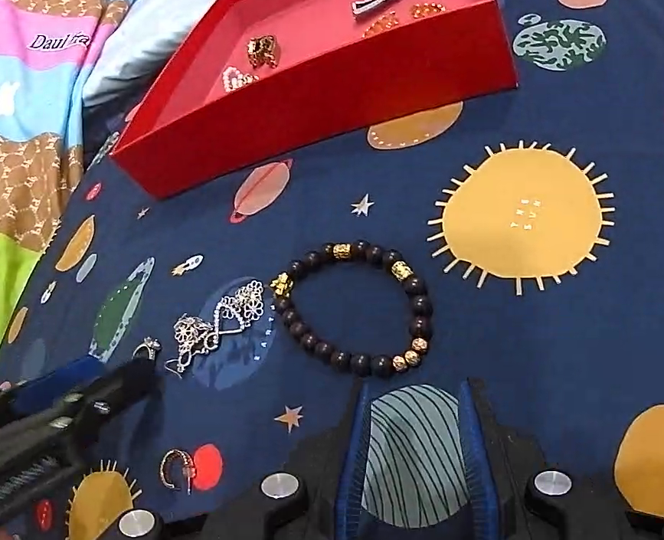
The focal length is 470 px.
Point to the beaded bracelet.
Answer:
(362,307)

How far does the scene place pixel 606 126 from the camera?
168mm

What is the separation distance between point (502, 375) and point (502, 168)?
88 millimetres

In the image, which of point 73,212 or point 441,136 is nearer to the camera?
point 441,136

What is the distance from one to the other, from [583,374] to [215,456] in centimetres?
14.2

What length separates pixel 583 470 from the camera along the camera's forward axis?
0.367 feet

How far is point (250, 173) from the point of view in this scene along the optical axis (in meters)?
0.268

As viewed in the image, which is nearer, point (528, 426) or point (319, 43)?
point (528, 426)

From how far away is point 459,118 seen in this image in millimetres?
210

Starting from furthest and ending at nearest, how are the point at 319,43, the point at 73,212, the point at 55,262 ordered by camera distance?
1. the point at 73,212
2. the point at 55,262
3. the point at 319,43

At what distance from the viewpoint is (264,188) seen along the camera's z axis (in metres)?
0.252

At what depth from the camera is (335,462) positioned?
8.8cm

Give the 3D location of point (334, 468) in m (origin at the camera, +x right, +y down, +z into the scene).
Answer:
(-0.001, 0.038, 0.087)

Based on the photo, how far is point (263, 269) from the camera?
0.720ft

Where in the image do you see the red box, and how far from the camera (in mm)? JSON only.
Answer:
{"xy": [333, 100], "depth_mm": 227}

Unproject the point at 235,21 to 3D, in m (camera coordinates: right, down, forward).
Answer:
(-0.103, -0.242, 0.417)

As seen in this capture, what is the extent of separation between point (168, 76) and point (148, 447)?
0.877 ft

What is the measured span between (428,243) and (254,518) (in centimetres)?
13.1

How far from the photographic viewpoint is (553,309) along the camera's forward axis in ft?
0.465
